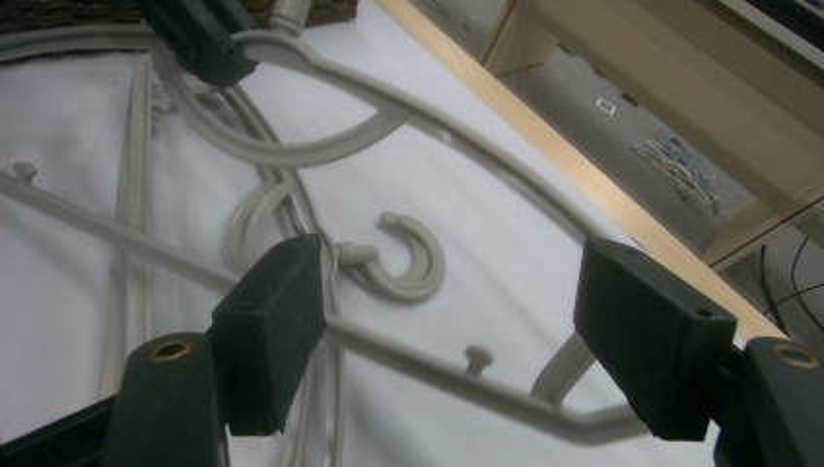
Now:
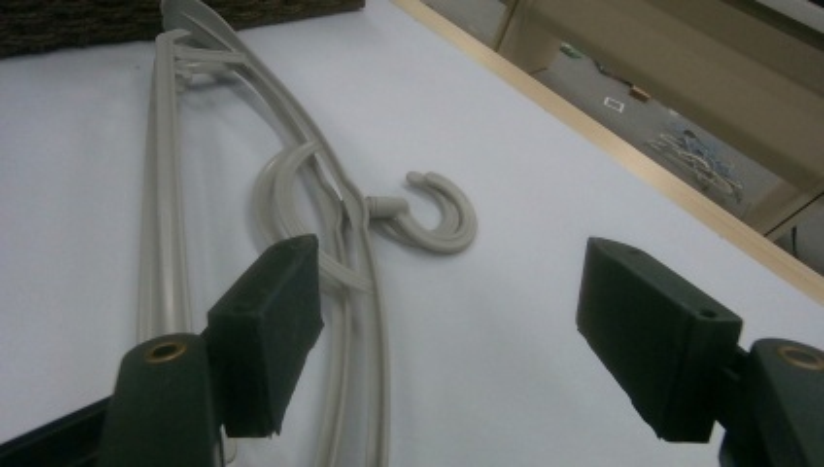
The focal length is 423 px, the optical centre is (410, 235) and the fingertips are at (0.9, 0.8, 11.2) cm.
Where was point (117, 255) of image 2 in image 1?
[83, 300]
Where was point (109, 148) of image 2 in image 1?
[80, 178]
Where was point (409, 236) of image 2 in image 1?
[376, 284]
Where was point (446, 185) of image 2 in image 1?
[419, 229]
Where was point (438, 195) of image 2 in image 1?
[410, 239]
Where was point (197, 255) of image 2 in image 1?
[164, 302]
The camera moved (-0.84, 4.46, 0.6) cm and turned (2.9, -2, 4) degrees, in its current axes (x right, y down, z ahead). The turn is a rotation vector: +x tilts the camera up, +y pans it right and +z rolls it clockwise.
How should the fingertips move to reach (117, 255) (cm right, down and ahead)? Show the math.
Match in image 1: (83, 300)
Lens distortion: small
With the camera's turn undone = (83, 300) rotated by (-2.9, 2, -4) degrees = (109, 342)
Shift in y = 342 − 255 = 87 px
Pixels from centre = 342 − 235 = 107 px
Depth = (focal length × move down − pixels from centre × move ahead) ÷ shift = (423 × 4.46 − 107 × 0.6) ÷ 87 = (1886.58 − 64.2) ÷ 87 = 1822.38 ÷ 87 = 20.9 cm
Right of the camera ≈ -14.6 cm
Down from the camera ≈ 1.0 cm
From the fingertips = (right, down, depth) − fingertips = (-14.6, 1.0, 20.9) − (0.9, 0.8, 11.2) = (-15.5, 0.2, 9.7) cm
Between the fingers? no
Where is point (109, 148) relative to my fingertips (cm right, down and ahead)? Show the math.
Match in image 1: (80, 178)
Lens distortion: small
With the camera's turn undone = (80, 178) rotated by (-2.9, 2, -4) degrees = (102, 223)
Shift in y = 223 − 148 = 75 px
Pixels from centre = 223 − 235 = -12 px
Depth = (focal length × move down − pixels from centre × move ahead) ÷ shift = (423 × 4.46 − (-12) × 0.6) ÷ 75 = (1886.58 − (-7.2)) ÷ 75 = 1893.78 ÷ 75 = 25.3 cm
Right of the camera ≈ -18.2 cm
Down from the camera ≈ -5.2 cm
From the fingertips = (right, down, depth) − fingertips = (-18.2, -5.2, 25.3) − (0.9, 0.8, 11.2) = (-19.1, -6.0, 14.1) cm
Between the fingers? no
